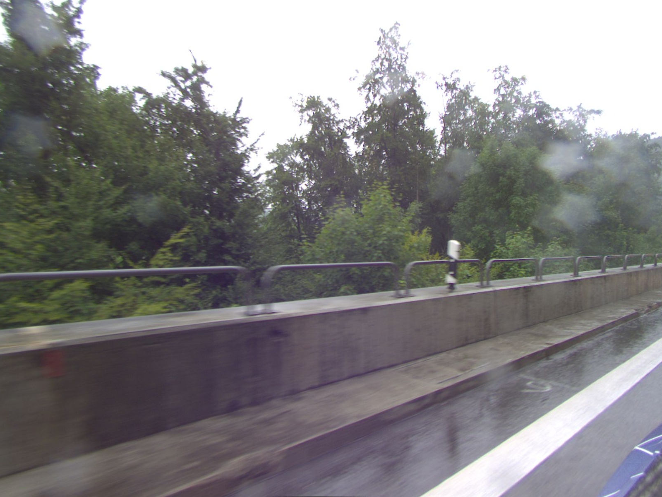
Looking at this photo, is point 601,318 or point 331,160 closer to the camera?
point 601,318

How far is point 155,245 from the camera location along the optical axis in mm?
16421

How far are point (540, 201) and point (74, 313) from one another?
22.2 metres

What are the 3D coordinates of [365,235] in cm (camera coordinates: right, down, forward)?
(125, -47, 1501)

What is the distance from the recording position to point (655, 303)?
1003 centimetres

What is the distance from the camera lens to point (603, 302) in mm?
9516

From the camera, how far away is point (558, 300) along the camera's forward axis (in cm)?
782

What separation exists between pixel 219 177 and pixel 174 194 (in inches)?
98.2

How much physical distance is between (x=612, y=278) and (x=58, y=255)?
1503 centimetres

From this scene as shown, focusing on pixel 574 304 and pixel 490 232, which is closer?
pixel 574 304

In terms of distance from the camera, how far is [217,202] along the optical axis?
17.3 metres

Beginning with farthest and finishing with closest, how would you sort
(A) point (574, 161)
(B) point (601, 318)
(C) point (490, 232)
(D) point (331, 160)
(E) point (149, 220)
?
(A) point (574, 161) > (D) point (331, 160) > (C) point (490, 232) > (E) point (149, 220) > (B) point (601, 318)

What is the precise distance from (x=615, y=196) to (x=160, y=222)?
31839mm

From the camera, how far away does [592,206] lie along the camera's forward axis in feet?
85.1

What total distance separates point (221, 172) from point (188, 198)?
1775mm

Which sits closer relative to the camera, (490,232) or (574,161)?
(490,232)

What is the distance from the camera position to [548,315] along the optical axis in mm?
7479

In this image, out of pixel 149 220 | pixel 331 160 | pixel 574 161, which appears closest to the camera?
pixel 149 220

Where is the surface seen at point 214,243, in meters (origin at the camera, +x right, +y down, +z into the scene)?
(-5.38, -0.21, 18.77)

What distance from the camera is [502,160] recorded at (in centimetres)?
2434

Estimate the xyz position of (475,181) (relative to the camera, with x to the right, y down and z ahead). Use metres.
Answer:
(8.85, -3.94, 25.44)

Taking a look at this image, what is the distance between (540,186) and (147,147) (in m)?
21.8

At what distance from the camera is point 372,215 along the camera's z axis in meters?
14.2
